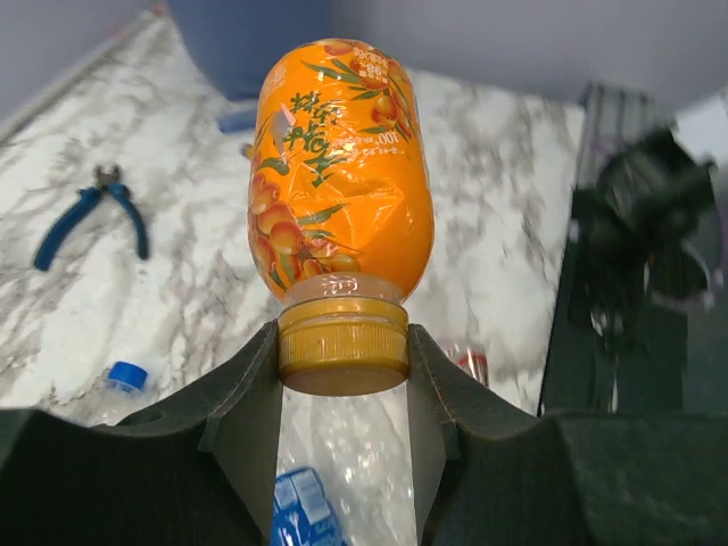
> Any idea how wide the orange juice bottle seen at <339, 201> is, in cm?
6.1 centimetres.
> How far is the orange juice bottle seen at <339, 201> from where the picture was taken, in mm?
134 millimetres.
